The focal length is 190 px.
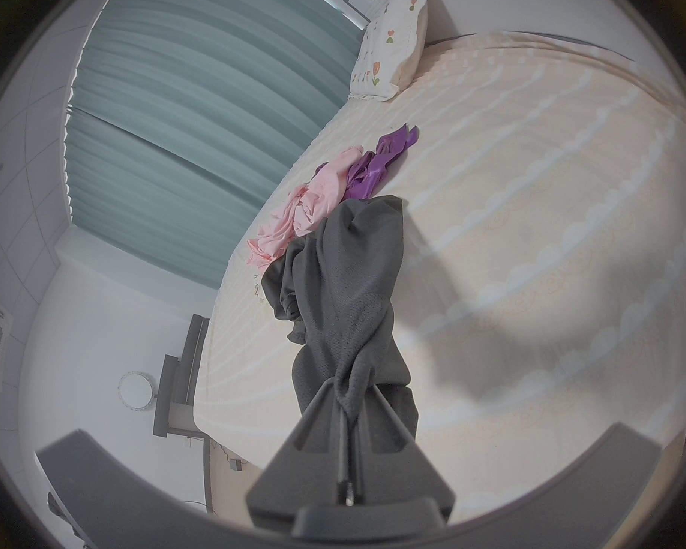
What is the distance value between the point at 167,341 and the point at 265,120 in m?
2.89

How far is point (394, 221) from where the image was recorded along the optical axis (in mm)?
216

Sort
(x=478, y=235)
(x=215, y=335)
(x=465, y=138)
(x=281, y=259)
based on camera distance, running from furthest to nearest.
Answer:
(x=215, y=335)
(x=281, y=259)
(x=465, y=138)
(x=478, y=235)

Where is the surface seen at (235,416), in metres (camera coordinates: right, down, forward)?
(-0.294, 0.386, 0.413)

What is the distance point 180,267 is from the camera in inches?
86.03

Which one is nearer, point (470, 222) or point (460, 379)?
point (460, 379)

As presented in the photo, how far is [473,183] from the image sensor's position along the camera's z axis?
0.18m

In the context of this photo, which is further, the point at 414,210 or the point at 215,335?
the point at 215,335

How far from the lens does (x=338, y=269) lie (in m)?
0.16

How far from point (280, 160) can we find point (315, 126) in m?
0.39

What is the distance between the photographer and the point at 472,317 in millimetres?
142

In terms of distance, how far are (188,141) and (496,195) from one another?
1966 mm

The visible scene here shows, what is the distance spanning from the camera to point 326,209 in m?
0.34

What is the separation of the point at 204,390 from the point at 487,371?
121.4 centimetres

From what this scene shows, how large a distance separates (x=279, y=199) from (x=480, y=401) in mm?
1075

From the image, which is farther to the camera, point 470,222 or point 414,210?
point 414,210

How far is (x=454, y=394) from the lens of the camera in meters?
0.13

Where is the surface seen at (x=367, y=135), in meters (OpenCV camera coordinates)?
(0.064, -0.369, 0.448)

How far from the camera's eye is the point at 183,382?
1750 mm

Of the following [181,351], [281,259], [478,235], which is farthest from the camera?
[181,351]

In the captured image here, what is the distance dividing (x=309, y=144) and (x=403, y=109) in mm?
1234

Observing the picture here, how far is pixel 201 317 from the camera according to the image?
2.34 m

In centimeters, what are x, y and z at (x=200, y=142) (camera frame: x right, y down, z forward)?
(-114.3, -106.4, 115.1)
